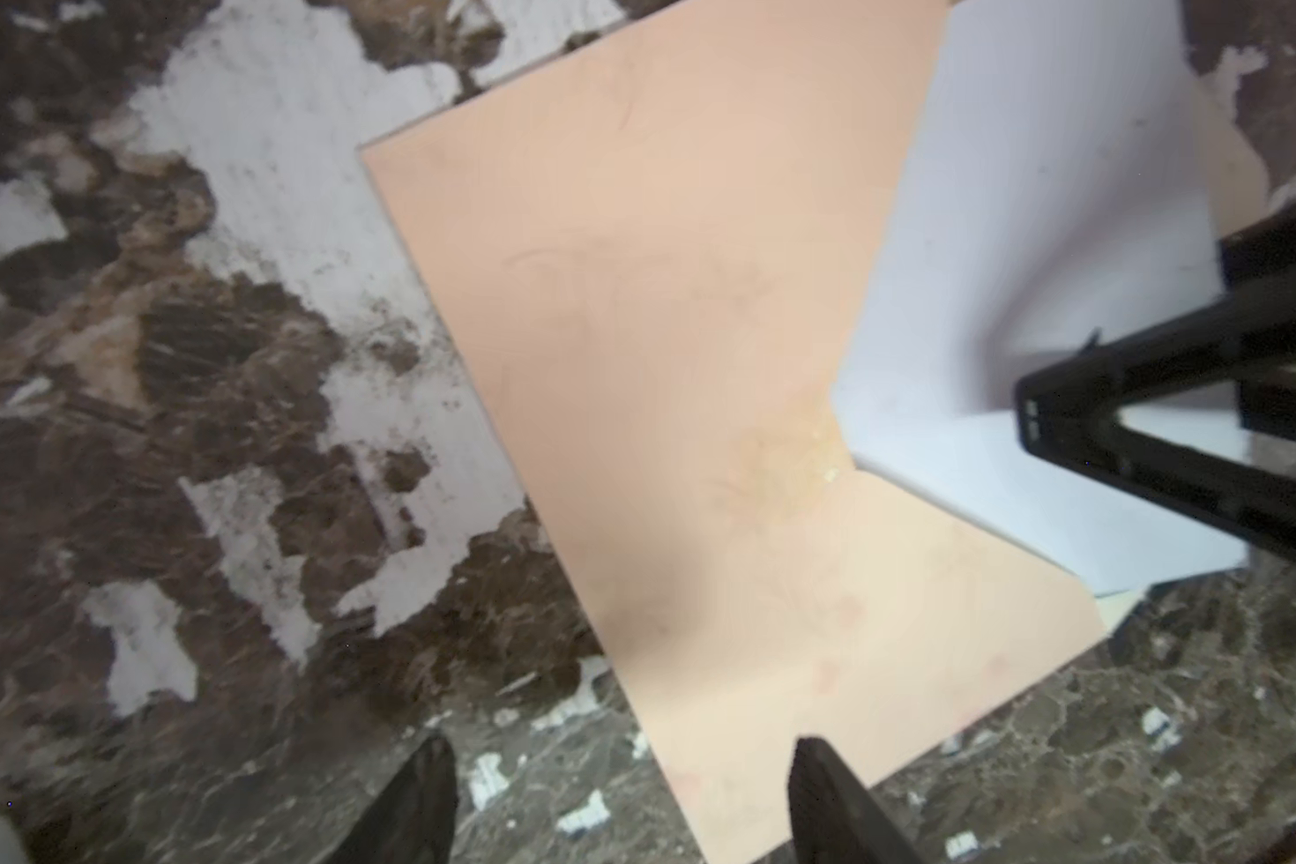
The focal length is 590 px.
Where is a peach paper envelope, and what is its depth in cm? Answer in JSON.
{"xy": [639, 211], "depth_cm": 11.3}
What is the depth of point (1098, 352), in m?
0.105
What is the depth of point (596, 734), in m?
0.125
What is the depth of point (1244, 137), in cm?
14.2
